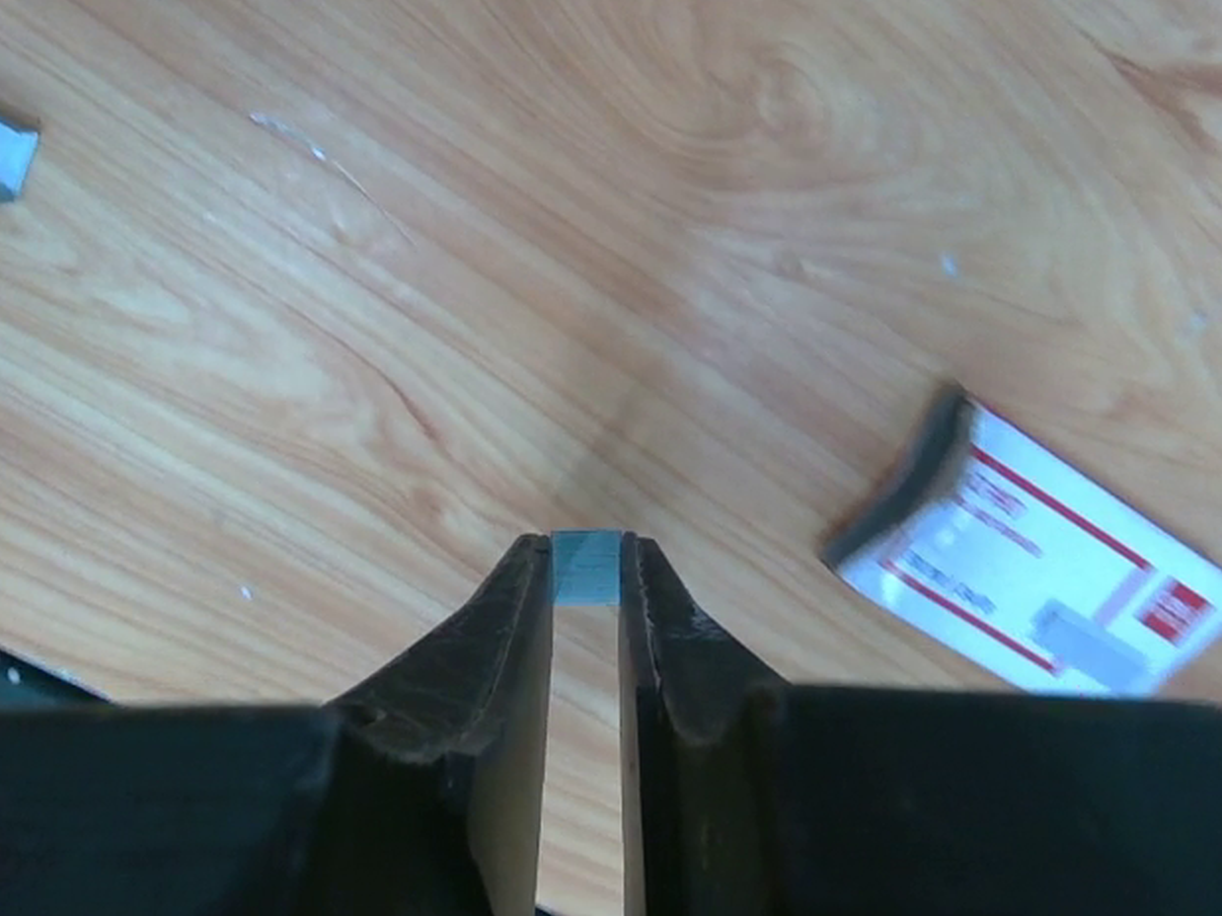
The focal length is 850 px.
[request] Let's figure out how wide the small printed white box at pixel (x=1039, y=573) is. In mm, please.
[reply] I'd estimate 39 mm.
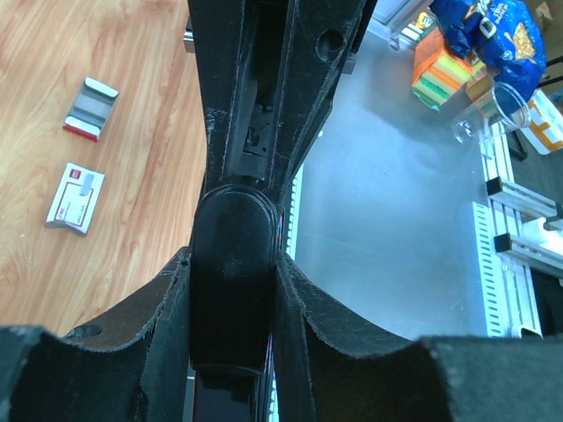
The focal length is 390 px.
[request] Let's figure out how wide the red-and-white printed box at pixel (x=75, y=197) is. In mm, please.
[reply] I'd estimate 39 mm.
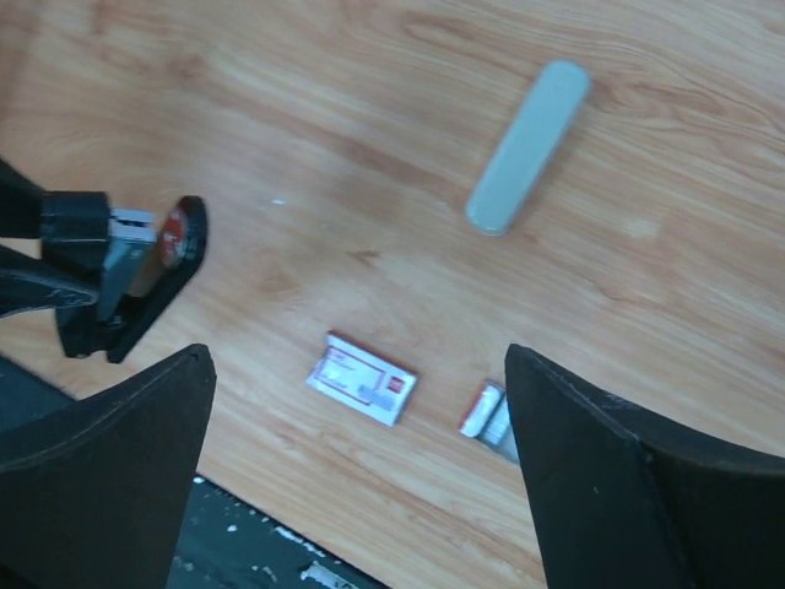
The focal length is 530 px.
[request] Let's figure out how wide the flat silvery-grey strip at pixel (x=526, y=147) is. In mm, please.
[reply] I'd estimate 29 mm.
